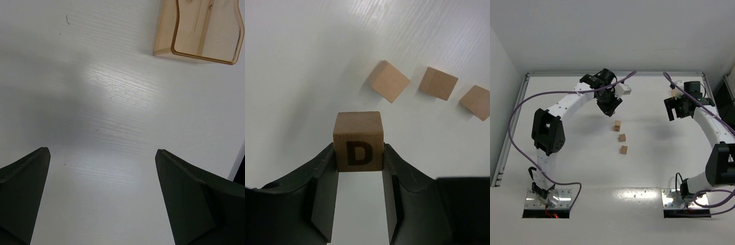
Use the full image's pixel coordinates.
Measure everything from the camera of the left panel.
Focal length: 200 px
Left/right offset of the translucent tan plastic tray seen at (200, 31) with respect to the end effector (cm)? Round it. 13 cm to the right
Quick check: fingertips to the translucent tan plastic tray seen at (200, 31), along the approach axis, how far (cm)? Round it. ~19 cm
